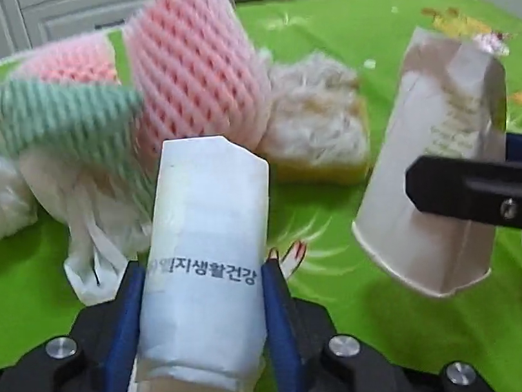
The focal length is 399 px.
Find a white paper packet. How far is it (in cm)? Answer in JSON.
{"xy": [206, 261], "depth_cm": 11.2}
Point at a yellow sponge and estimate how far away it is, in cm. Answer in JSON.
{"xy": [325, 131], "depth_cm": 20.6}
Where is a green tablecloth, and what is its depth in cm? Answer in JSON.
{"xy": [431, 358], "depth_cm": 13.6}
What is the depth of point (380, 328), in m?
0.152
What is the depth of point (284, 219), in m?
0.205
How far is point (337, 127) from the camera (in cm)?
20.6
